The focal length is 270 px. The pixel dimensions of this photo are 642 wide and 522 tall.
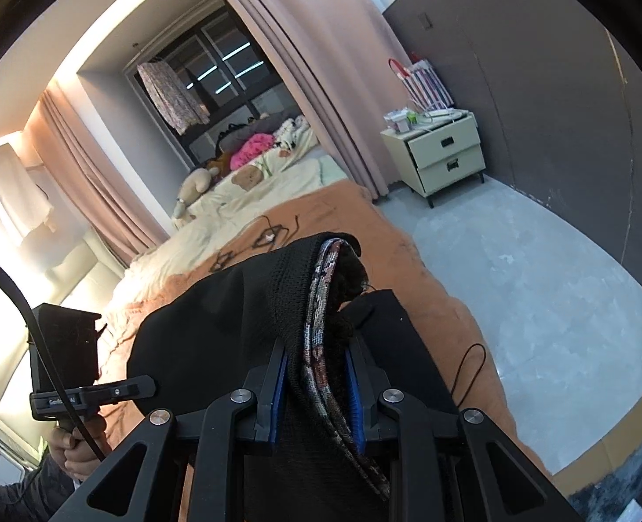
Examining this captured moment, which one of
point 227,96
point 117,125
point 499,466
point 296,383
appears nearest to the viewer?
point 499,466

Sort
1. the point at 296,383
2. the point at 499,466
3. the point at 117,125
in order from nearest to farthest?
the point at 499,466, the point at 296,383, the point at 117,125

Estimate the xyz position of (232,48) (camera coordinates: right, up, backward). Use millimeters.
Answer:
(-783, 1952, -1884)

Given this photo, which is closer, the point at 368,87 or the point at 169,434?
the point at 169,434

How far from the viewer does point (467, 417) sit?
6.2 cm

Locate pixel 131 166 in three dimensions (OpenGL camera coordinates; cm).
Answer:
(-125.4, 65.0, -145.8)

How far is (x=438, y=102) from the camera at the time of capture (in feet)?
4.224

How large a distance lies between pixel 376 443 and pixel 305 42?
172.9 cm

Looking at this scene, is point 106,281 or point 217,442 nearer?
point 217,442

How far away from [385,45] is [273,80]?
47.01 inches

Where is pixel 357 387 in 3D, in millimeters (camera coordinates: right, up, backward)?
(11, -39, -79)

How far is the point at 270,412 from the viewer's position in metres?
0.069

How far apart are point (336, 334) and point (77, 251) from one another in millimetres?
2127

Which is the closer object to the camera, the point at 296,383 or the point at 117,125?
the point at 296,383

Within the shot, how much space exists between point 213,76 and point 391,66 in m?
1.633

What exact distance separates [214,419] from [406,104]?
1.789 metres

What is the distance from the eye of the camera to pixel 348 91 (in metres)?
1.394

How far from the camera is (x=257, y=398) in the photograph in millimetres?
74

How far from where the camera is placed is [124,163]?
143.7 centimetres

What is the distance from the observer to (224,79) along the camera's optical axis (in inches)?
80.02

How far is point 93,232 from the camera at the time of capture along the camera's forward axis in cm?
155.7

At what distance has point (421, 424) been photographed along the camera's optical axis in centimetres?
6.1

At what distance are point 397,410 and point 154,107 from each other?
257.9cm
